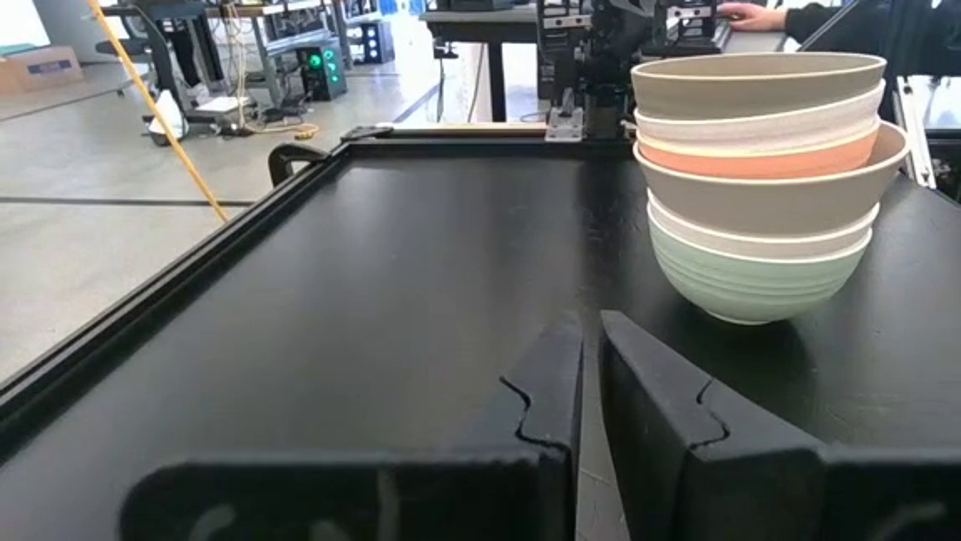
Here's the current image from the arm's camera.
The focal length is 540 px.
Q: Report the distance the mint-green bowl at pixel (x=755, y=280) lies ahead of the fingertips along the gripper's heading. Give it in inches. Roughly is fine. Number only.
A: 8
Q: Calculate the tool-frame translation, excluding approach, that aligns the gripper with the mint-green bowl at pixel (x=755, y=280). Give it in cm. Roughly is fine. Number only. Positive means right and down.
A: +12, +8
